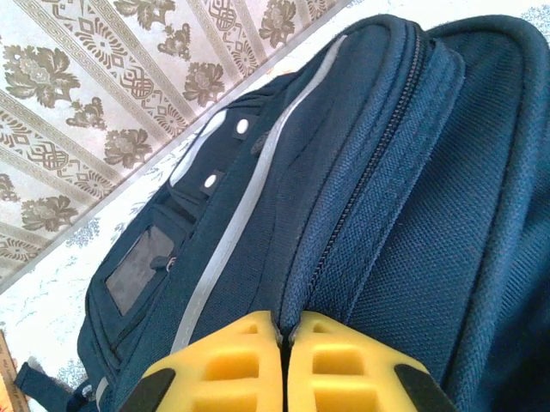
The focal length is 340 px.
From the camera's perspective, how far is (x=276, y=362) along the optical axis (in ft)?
0.211

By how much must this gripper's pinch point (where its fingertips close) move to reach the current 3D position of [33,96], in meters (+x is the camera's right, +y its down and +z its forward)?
(-0.265, -0.153, 0.262)

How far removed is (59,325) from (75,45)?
0.326 meters

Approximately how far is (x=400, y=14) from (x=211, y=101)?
292 millimetres

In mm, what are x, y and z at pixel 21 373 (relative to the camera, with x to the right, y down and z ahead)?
(-298, 194, 385)

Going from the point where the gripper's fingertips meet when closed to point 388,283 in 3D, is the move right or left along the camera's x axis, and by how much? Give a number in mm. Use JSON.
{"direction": "right", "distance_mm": 27}

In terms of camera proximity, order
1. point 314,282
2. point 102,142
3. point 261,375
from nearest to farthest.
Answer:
point 261,375, point 314,282, point 102,142

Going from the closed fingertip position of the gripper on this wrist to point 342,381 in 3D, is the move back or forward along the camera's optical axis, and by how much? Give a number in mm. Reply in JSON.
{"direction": "back", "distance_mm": 36}

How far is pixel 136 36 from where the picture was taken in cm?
38.0

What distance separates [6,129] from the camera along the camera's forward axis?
36.1cm

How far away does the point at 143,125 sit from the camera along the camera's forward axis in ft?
1.501

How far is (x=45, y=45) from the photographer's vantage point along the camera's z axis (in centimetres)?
33.5

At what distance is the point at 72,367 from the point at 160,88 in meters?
0.353

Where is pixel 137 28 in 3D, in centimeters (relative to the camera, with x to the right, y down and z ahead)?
(-15.9, -20.1, 37.5)

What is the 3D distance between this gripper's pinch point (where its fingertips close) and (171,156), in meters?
0.422

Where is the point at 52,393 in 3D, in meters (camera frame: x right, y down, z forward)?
(-0.244, 0.203, 0.359)

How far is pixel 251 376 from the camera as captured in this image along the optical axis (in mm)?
70

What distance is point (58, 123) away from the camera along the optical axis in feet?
1.278

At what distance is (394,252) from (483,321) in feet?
0.081

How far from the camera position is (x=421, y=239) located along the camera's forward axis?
0.086 metres

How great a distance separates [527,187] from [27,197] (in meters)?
0.514

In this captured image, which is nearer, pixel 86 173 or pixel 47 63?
pixel 47 63

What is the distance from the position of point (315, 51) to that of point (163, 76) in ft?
0.693

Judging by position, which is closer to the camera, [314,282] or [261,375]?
[261,375]

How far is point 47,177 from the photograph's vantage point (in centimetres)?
42.3

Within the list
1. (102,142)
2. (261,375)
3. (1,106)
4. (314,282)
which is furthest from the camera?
(102,142)
